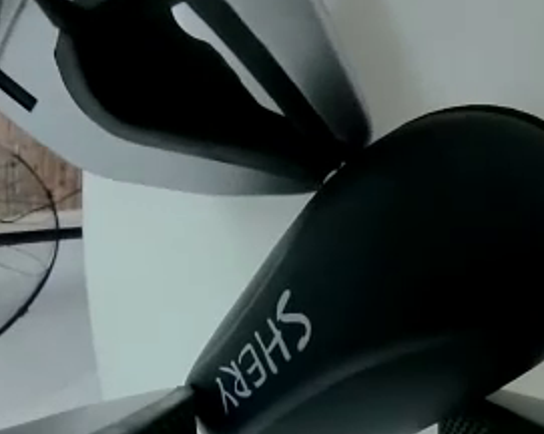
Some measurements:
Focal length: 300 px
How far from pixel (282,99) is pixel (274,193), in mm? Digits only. 33
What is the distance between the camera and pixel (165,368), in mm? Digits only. 223
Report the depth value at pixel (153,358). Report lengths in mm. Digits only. 234
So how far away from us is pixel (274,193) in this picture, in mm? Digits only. 103
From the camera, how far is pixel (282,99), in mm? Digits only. 81
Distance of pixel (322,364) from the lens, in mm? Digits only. 69
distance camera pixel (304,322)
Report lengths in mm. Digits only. 75
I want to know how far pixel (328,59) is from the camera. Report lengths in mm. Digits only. 72
